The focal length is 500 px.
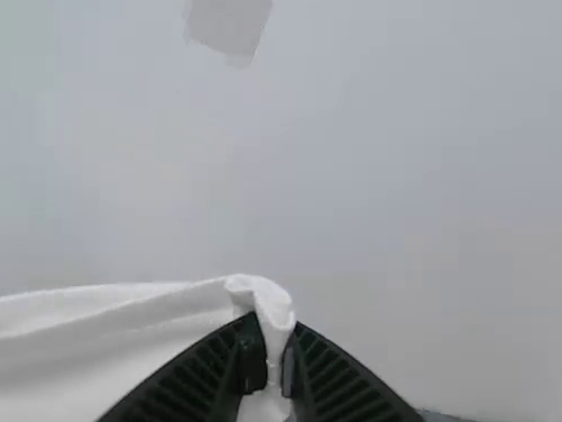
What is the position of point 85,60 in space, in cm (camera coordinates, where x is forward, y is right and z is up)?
(41.9, -15.5, 12.0)

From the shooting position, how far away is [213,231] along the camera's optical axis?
1.625 ft

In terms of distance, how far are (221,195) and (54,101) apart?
0.515ft

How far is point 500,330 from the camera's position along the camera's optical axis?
560mm

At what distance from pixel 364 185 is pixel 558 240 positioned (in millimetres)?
213

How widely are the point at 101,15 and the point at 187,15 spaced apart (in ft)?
0.214

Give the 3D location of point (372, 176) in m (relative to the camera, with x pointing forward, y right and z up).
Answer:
(0.468, 0.085, 0.032)

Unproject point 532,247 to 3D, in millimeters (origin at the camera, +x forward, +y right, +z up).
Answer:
(505, 257, -37)

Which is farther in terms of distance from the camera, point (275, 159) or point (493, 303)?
point (493, 303)

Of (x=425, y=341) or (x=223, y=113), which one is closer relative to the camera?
(x=223, y=113)

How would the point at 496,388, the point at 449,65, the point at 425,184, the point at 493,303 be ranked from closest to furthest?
the point at 449,65
the point at 425,184
the point at 493,303
the point at 496,388

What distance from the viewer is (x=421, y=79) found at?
42.6 centimetres

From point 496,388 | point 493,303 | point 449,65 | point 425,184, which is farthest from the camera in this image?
point 496,388

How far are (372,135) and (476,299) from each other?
0.746 ft

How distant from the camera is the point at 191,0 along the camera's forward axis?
400 millimetres

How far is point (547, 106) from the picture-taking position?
0.433 m

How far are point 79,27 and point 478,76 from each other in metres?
0.322

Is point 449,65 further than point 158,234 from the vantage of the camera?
No

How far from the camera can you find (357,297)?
53.5 centimetres

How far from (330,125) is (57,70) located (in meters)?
0.225

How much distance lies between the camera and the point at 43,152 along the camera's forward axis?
45.5 cm

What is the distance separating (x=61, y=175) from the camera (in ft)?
1.528

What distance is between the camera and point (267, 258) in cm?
51.0
